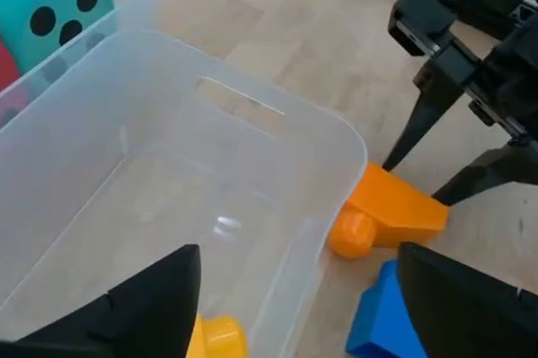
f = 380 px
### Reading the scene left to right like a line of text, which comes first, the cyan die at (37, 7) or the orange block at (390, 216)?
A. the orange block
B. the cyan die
B

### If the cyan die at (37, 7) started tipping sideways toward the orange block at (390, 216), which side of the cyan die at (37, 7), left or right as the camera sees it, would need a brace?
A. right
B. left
A

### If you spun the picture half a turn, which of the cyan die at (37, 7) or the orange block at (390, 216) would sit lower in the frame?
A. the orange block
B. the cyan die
B

